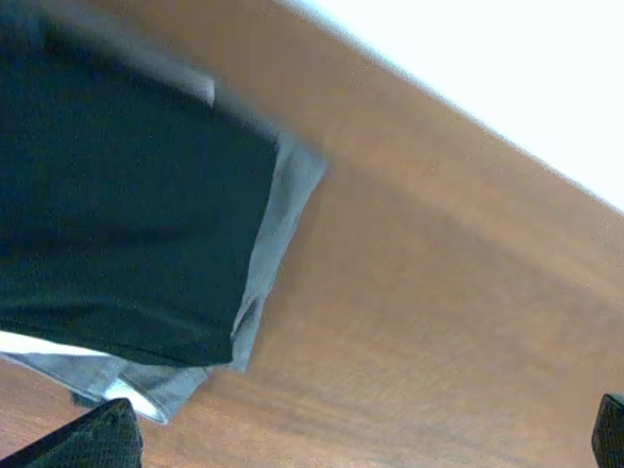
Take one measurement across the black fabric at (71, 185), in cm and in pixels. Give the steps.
Real size: about 18.9 cm
Edge pixels: (37, 336), (99, 63)
Apparent size = sqrt((99 - 37)^2 + (336 - 63)^2) = 280 px
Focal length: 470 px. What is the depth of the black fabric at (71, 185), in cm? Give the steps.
Distance = focal length * real size / apparent size = 470 * 18.9 / 280 = 31.7 cm
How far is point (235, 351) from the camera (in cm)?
40.3
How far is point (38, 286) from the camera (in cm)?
27.9
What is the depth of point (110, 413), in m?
0.086
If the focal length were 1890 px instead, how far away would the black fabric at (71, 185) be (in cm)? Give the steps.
Distance = focal length * real size / apparent size = 1890 * 18.9 / 280 = 127.6 cm
